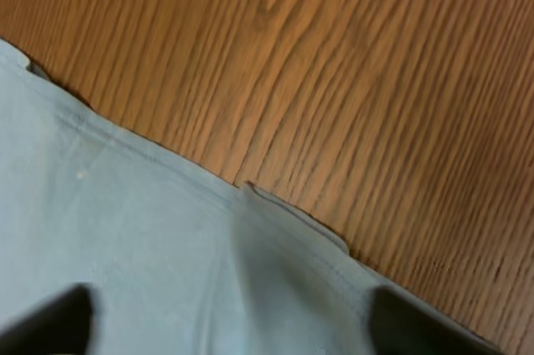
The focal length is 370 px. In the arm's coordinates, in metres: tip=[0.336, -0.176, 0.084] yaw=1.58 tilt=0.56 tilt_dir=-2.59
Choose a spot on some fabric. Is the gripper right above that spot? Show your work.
Fabric: pixel (54, 204)
Going straight down, the gripper lands at: (288, 247)
Error right in the image ≈ -0.151 m
Error up in the image ≈ 0.017 m
Image right, in the arm's axes = (cos(yaw), sin(yaw)) = (cos(1.58), sin(1.58)) = (-0.009, 1.000)
Image up, in the arm's axes = (-sin(yaw), cos(yaw)) = (-1.000, -0.009)
Move = error right · image right + error up · image up = -0.151 · (-0.009, 1.000) + 0.017 · (-1.000, -0.009) = (-0.016, -0.151) m
Goal = tip + move = (0.336, -0.176) + (-0.016, -0.151) = (0.320, -0.327) m
Distance to move = √((-0.016)² + (-0.151)²) = 0.152 m
Lined up (within 0.02 m)? 0.152 ≥ 0.02, so no
